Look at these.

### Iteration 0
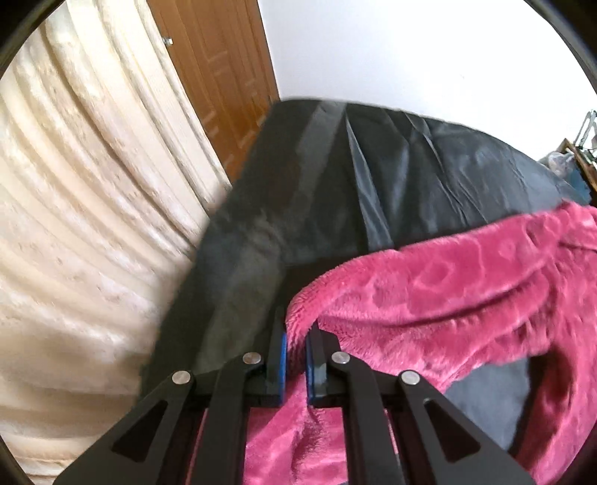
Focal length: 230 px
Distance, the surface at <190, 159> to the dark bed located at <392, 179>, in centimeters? About 63.0 centimeters
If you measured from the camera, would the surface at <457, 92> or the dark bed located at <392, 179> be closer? The dark bed located at <392, 179>
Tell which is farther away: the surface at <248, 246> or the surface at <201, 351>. The surface at <248, 246>
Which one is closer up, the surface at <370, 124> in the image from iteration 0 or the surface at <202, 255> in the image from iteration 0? The surface at <202, 255> in the image from iteration 0

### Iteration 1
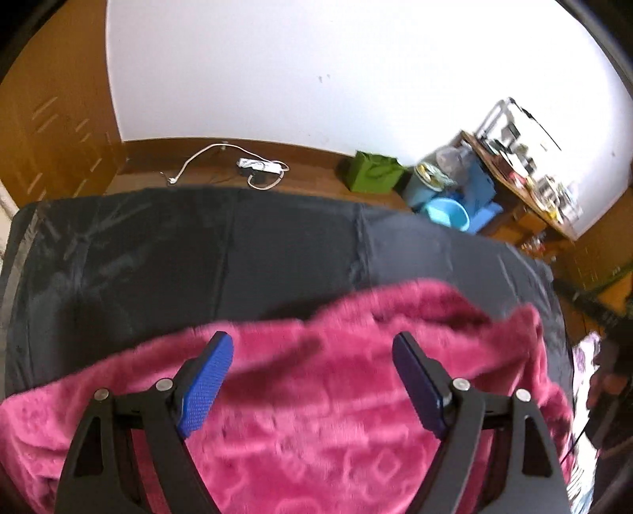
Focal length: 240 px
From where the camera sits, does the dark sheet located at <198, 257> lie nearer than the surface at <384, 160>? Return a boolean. True
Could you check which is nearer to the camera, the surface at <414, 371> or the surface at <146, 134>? The surface at <414, 371>

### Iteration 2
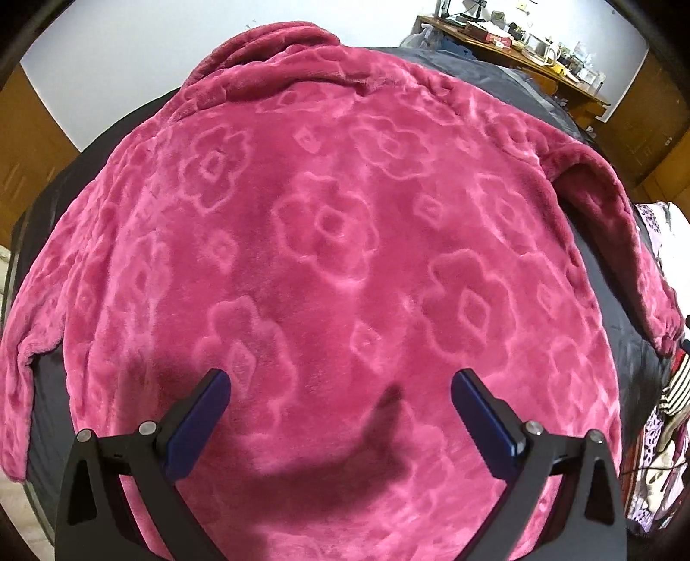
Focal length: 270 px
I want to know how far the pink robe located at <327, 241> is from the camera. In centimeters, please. About 15.3 centimeters
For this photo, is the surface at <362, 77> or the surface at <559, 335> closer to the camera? The surface at <559, 335>

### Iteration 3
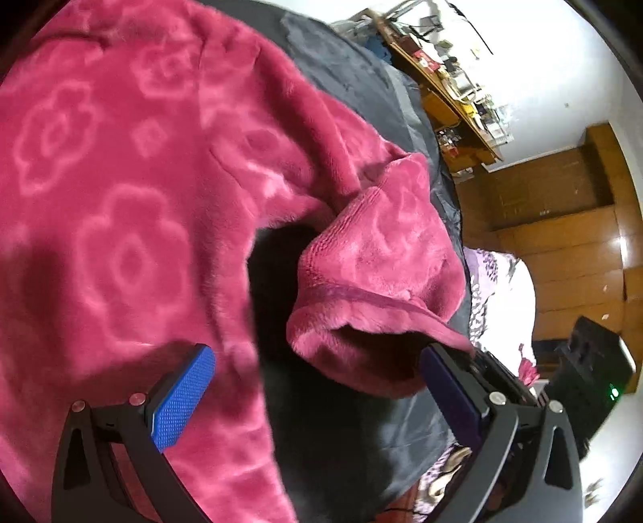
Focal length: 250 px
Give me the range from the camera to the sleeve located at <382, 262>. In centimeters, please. About 16.1 centimeters

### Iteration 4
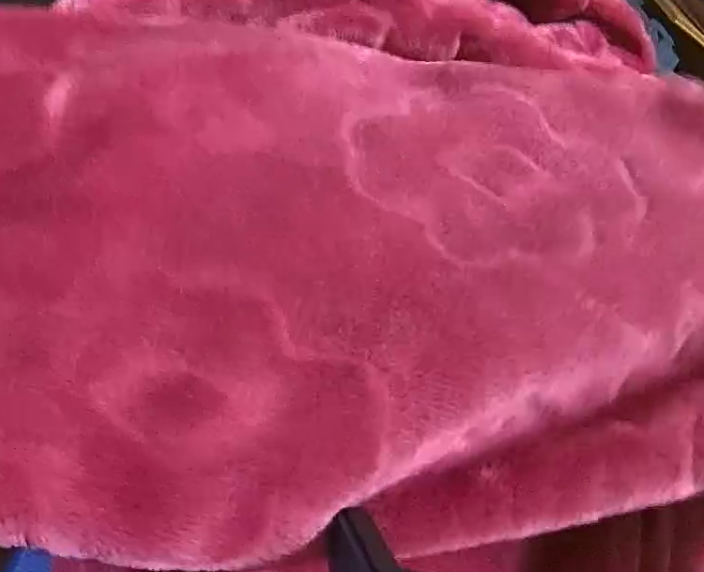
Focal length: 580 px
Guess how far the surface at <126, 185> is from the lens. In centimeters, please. About 12.2 centimeters
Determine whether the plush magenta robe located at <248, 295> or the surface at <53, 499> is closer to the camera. The surface at <53, 499>
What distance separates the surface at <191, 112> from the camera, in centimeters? About 13.6 centimeters
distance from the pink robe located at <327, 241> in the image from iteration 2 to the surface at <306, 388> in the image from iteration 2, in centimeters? About 8.3 centimeters
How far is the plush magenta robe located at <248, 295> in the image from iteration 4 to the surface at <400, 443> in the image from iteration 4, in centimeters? About 4.2 centimeters
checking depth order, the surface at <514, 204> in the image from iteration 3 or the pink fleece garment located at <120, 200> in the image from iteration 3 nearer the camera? The pink fleece garment located at <120, 200> in the image from iteration 3
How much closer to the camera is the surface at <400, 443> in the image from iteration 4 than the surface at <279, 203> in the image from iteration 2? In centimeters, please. 4.7 centimeters
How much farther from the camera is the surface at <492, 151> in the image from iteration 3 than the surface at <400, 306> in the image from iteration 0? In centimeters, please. 135.3 centimeters
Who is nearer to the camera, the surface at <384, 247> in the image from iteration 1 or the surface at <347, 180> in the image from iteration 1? The surface at <384, 247> in the image from iteration 1
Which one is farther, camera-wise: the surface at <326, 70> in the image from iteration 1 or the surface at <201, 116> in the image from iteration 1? The surface at <201, 116> in the image from iteration 1
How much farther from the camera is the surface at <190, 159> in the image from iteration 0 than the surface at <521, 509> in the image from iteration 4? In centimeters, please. 51.3 centimeters
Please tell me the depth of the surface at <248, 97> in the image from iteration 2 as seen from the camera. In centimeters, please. About 19.3 centimeters
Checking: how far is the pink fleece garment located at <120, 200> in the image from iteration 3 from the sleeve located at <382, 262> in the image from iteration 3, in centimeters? About 16.0 centimeters
